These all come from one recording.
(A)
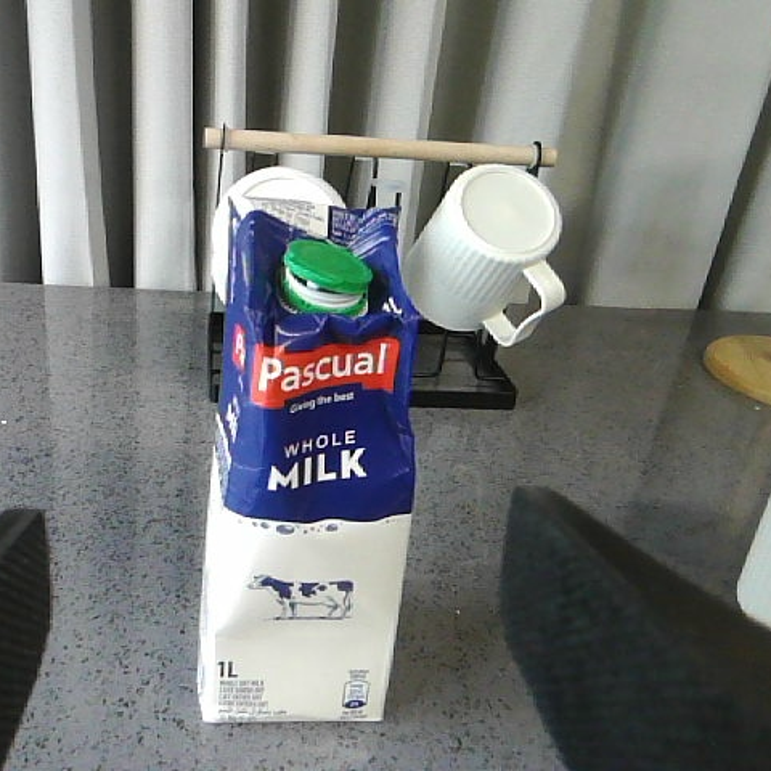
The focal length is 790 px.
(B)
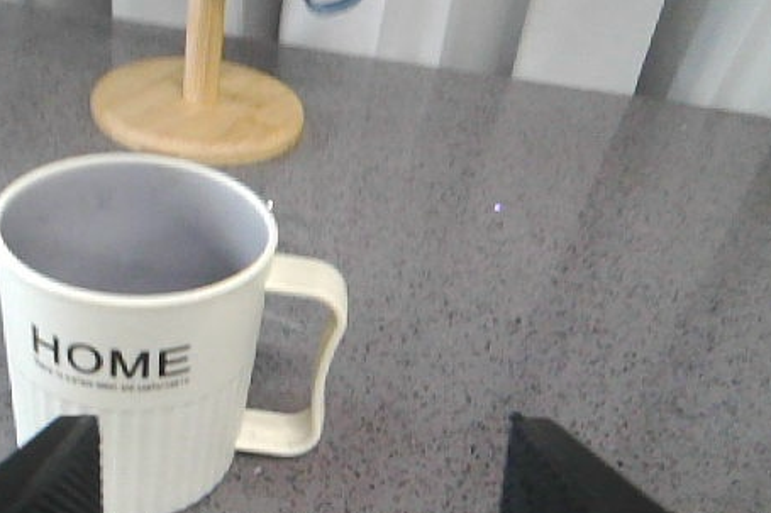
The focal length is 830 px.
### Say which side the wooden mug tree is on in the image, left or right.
left

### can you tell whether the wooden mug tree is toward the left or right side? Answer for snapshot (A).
right

